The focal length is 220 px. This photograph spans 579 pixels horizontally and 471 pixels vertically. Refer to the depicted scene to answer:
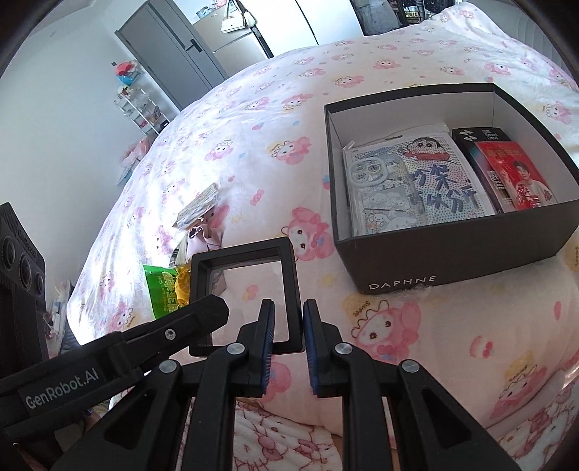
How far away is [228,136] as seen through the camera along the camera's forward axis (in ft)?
1.749

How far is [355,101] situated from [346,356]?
315 mm

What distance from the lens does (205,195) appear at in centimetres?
43.6

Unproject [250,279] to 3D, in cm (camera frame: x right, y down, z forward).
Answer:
(-4.9, 4.3, 30.1)

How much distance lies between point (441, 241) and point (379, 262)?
0.181 ft

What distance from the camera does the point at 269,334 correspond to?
91 millimetres

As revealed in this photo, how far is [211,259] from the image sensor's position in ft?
0.477

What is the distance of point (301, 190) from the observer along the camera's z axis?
0.337 m

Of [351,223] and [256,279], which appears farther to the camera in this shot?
[256,279]

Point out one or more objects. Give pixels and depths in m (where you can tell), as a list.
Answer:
- small rack (141, 109): 1.726 m
- grey door (174, 62)

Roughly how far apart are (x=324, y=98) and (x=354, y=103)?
25.5 cm

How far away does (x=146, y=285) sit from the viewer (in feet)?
1.271

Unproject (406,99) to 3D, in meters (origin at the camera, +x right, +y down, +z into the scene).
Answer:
(0.171, -0.211, 0.230)

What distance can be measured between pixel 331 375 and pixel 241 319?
0.734 feet

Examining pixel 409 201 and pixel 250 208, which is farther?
pixel 250 208

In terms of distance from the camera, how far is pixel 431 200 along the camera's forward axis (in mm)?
203

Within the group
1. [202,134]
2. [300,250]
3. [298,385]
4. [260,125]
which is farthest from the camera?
[202,134]

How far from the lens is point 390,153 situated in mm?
262
